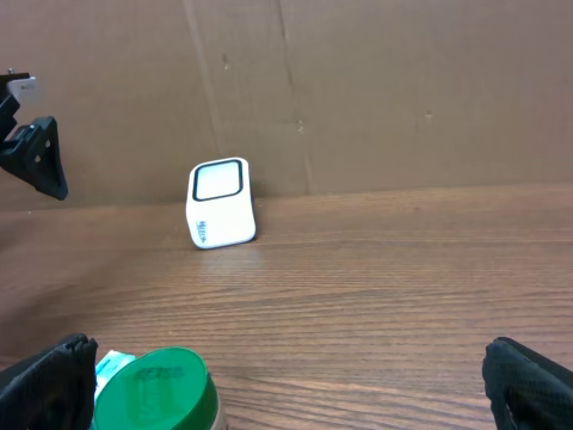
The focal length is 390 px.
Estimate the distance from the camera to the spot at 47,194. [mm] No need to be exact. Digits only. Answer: 374
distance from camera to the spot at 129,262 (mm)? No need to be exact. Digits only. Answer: 548
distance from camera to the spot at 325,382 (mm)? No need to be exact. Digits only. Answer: 308
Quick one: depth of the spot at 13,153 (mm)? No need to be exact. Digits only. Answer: 318
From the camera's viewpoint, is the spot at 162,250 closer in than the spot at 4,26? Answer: yes
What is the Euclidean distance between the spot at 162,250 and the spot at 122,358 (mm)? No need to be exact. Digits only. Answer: 218
